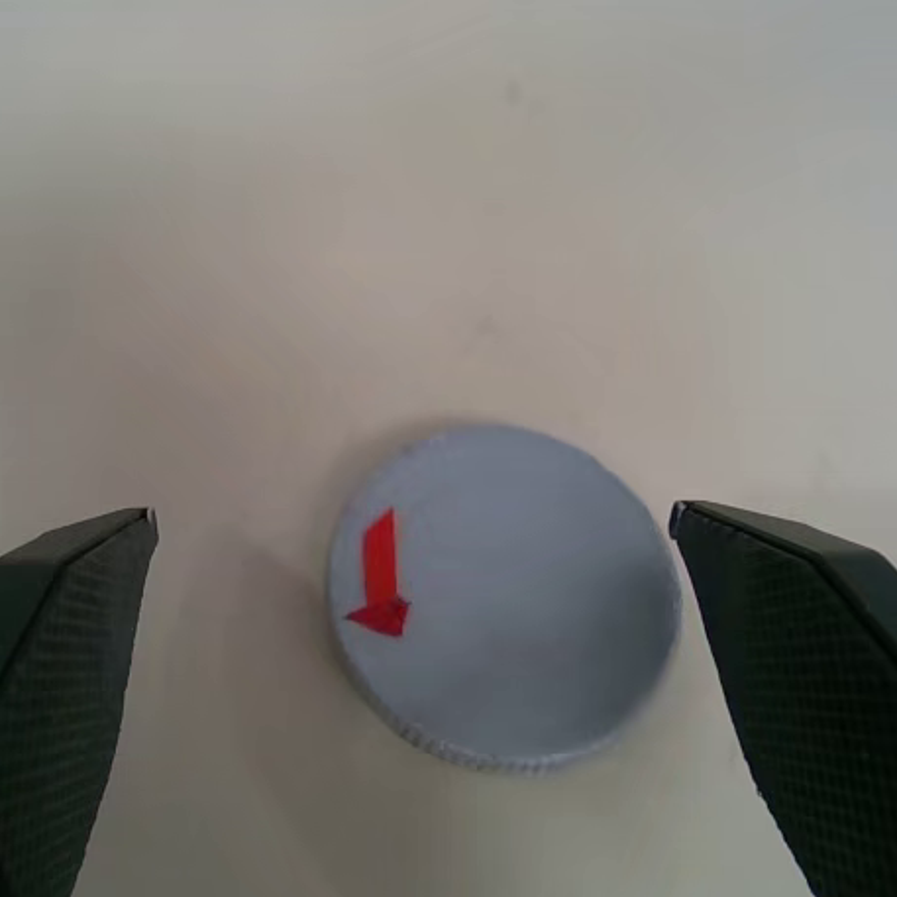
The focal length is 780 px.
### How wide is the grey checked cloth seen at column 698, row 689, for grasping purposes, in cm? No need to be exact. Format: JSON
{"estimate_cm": null}

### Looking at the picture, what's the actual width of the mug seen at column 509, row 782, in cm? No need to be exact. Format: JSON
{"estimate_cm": null}

### Is the lid seen at column 507, row 591's width under 10 centimeters? Format: JSON
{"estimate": true}

